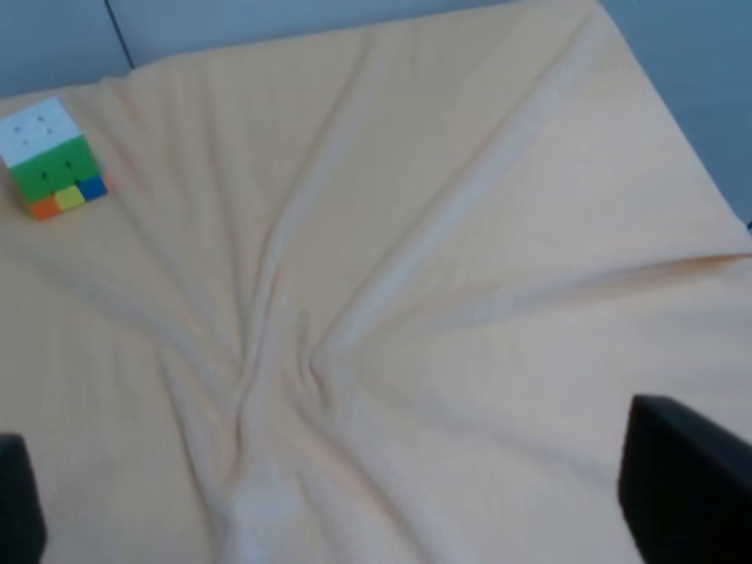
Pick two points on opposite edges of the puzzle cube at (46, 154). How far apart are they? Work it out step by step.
Actual size ≈ 7.7 cm
Edges: (25, 108), (71, 208)
Size in pixels = √((71 − 25)² + (208 − 108)²) = 110 px
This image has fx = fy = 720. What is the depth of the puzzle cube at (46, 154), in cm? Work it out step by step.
Distance from the camera = focal length × actual size ÷ size in pixels = 720 × 7.7 ÷ 110 = 50.4 cm
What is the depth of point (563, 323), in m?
0.446
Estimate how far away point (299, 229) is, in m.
0.506
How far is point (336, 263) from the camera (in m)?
0.485
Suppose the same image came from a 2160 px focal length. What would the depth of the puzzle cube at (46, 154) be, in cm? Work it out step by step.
Distance from the camera = focal length × actual size ÷ size in pixels = 2160 × 7.7 ÷ 110 = 151.2 cm
